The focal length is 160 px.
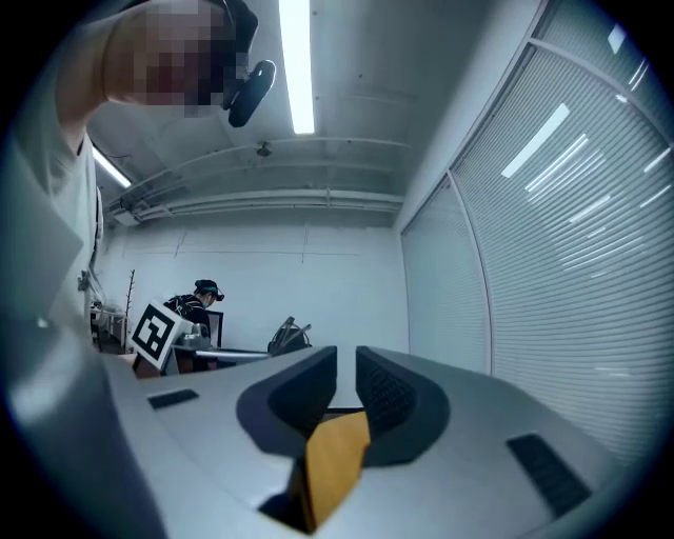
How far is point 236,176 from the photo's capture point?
7.686 feet

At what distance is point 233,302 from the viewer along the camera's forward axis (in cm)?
198.5

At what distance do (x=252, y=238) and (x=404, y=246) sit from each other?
7.469 ft

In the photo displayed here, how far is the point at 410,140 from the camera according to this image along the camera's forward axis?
5.274ft

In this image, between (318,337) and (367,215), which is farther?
(367,215)

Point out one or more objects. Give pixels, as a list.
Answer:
- glasses (291,335)

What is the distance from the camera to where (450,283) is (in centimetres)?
109.7

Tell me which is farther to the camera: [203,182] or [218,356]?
[203,182]

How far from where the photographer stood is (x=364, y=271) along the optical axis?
217.0 cm

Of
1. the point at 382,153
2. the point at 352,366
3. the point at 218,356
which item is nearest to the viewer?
the point at 218,356

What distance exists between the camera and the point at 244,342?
182.7 cm

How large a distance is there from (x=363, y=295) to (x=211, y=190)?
3.316 meters

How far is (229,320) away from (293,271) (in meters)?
1.180

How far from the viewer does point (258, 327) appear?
190.0cm

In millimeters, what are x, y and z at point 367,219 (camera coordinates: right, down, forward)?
(389, -783, 2456)

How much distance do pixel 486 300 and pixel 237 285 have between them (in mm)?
2725

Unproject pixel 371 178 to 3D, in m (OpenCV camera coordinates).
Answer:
(0.488, -1.540, 2.478)

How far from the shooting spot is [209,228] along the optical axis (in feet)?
7.699
